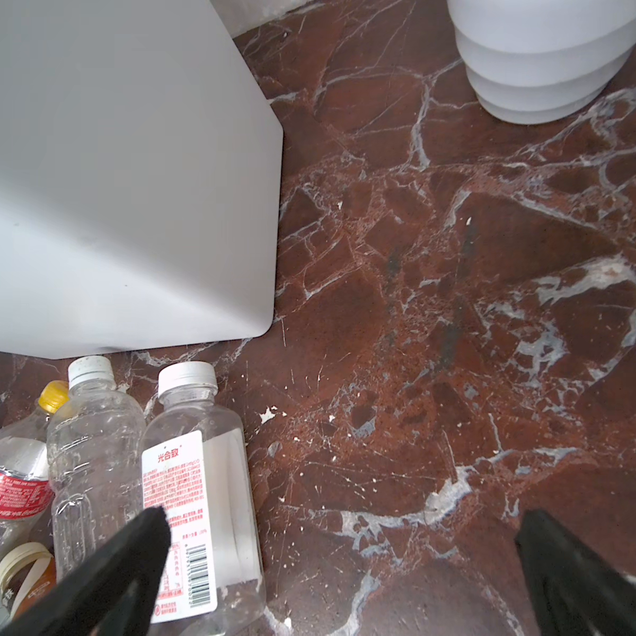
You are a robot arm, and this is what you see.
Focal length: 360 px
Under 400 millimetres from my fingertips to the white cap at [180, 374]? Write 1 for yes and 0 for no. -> 1
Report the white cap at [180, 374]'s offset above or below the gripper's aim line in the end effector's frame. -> down 59 millimetres
